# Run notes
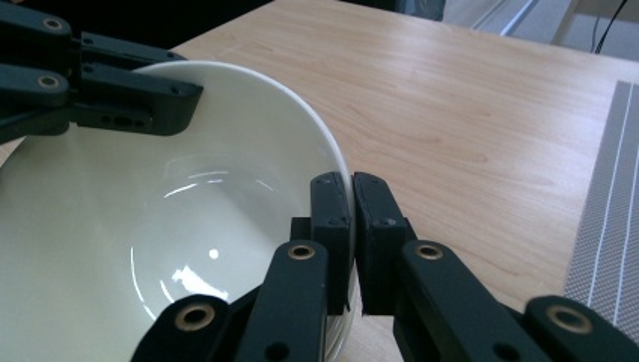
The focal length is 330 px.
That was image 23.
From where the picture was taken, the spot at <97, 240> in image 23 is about 0.14 m away.
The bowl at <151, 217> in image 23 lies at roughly 0.16 m from the camera.
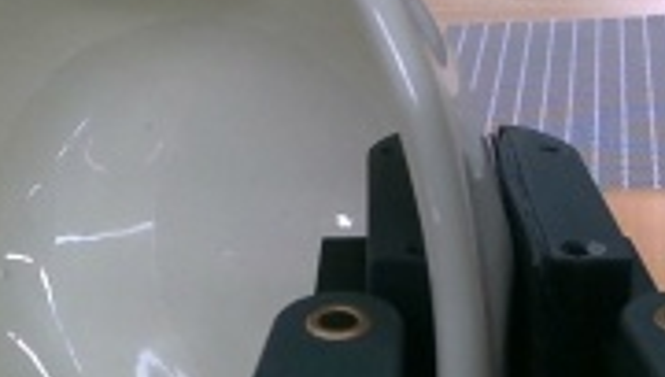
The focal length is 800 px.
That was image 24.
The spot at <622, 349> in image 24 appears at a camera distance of 0.07 m.
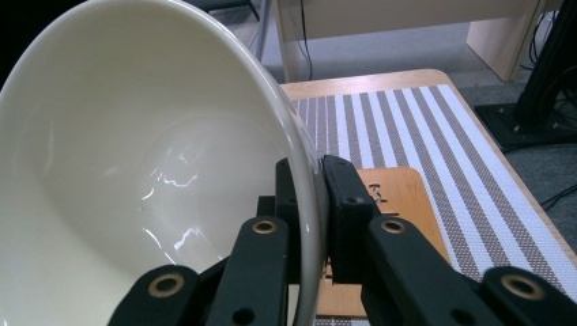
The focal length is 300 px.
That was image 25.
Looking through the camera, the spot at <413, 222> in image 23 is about 0.23 m away.
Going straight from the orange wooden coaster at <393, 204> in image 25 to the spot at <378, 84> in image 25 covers 0.23 m.
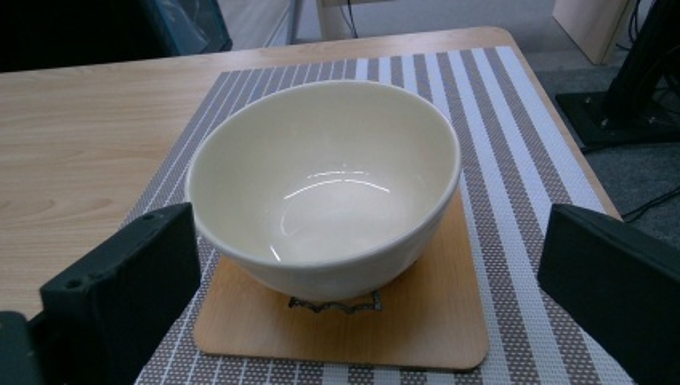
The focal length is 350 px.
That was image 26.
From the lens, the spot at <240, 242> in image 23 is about 0.16 m away.
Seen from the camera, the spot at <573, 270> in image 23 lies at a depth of 0.20 m.
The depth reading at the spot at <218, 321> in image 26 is 0.18 m.
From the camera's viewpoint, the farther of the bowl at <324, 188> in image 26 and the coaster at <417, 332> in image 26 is the bowl.
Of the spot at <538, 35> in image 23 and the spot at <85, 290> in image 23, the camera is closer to the spot at <85, 290> in image 23.
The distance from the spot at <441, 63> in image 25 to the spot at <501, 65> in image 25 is 0.32 m.
